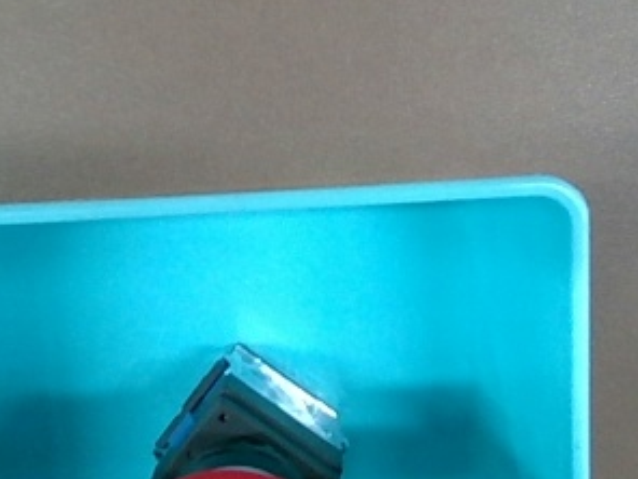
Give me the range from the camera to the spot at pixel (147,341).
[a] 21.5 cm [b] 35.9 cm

a

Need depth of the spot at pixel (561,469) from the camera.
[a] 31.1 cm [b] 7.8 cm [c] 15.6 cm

c

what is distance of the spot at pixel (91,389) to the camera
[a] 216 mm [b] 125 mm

a

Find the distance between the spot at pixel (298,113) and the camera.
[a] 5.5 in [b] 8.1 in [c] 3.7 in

b

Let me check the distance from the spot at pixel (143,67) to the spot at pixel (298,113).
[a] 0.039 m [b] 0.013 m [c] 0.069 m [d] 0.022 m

a

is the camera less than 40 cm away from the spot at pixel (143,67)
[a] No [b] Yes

b

